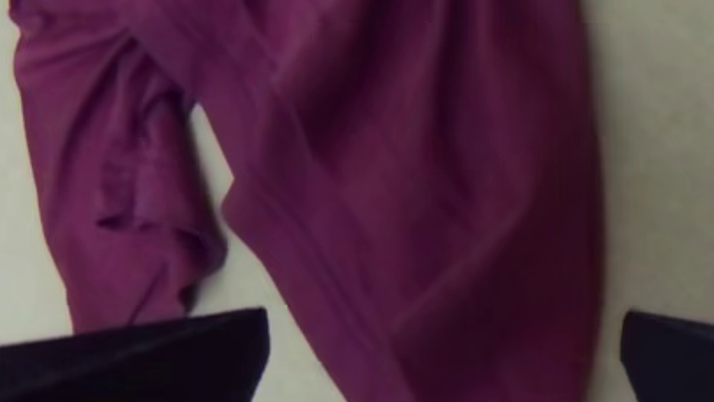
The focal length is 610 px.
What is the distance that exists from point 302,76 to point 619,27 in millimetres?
104

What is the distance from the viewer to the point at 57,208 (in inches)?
11.44

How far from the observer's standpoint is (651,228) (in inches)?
6.23

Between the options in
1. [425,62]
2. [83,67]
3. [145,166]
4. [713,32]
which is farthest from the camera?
[83,67]

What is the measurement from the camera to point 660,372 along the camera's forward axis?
8.8 cm

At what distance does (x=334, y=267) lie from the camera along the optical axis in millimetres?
202

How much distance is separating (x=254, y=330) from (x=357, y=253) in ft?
0.304

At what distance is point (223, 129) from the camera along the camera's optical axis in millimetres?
235

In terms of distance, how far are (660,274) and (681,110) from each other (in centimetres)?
4.8

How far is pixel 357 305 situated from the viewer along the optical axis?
0.197 m

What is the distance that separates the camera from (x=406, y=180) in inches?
7.35

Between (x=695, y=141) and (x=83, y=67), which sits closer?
(x=695, y=141)

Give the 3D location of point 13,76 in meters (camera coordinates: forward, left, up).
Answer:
(0.348, 0.228, 0.077)

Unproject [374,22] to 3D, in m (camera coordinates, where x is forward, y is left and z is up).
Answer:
(0.199, -0.005, 0.060)

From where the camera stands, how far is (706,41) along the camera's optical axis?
0.502ft

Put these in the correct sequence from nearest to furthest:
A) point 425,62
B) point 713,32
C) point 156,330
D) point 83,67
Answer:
point 156,330 < point 713,32 < point 425,62 < point 83,67

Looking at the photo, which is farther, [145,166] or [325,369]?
[145,166]

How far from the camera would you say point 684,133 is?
0.155m

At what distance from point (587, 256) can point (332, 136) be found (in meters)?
0.091

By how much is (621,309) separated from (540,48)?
0.081 m

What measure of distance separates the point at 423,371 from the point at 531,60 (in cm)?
9.8

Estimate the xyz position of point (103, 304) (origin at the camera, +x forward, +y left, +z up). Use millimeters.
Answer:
(268, 121, -49)

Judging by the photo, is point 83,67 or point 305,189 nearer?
point 305,189
